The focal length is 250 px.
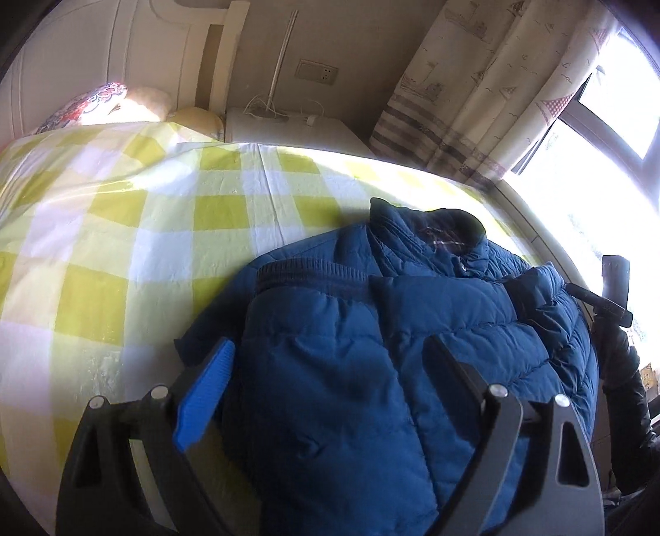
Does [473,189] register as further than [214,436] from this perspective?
Yes

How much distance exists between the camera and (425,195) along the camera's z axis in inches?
16.78

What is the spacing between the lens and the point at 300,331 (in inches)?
5.04

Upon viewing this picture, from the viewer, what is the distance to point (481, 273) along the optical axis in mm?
283

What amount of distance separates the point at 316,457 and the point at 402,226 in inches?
9.16

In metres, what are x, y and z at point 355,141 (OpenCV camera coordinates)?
(0.104, -0.506, 0.894)

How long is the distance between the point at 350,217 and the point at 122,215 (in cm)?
25.1

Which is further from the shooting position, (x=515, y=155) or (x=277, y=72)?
(x=277, y=72)

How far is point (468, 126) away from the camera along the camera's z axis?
2.081ft

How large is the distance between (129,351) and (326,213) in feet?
0.796

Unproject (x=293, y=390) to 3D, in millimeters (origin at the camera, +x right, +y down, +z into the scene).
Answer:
(-17, 54, 108)

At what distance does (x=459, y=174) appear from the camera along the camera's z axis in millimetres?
636

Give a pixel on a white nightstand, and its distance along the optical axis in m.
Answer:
(289,128), 0.785 m

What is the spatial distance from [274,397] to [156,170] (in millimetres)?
274

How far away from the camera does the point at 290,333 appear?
126 millimetres

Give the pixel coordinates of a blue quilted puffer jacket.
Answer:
(371, 342)

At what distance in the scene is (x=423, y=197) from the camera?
418 mm

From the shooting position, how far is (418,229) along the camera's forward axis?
0.278 m

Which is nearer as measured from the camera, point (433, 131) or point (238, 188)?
point (238, 188)

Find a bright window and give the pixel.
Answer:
(611, 124)

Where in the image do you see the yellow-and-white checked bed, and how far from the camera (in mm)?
(124, 231), 170 mm
